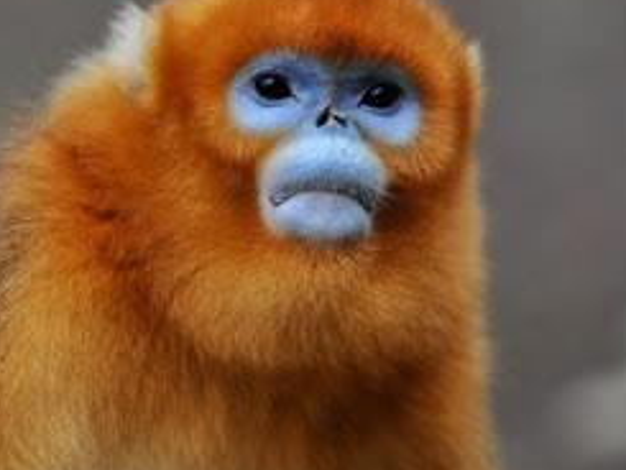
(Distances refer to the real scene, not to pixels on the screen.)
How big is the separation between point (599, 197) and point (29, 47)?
9.56 feet

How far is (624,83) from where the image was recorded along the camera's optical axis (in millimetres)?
12079

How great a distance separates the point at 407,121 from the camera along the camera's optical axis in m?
4.96

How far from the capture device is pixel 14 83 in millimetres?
11420

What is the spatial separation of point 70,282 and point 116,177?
0.83 ft

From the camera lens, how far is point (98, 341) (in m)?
4.82

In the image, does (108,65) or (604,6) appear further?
(604,6)

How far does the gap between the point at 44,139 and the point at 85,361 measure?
52 centimetres

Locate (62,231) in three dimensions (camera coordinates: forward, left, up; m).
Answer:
(4.86, 0.52, 0.01)

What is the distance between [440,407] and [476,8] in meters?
7.26

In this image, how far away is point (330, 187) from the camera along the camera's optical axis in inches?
186

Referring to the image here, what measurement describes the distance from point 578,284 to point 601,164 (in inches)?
36.2

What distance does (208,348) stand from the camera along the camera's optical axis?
4851 millimetres

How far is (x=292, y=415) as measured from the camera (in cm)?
504

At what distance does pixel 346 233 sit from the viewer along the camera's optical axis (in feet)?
15.6

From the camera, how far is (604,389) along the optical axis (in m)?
10.4

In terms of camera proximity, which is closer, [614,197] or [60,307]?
[60,307]

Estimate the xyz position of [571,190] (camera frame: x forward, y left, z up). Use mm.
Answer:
(11570, -1255, 218)

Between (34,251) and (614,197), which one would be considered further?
(614,197)

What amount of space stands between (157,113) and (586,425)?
5.58m

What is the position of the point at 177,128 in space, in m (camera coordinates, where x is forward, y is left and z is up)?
(4.89, 0.28, 0.22)
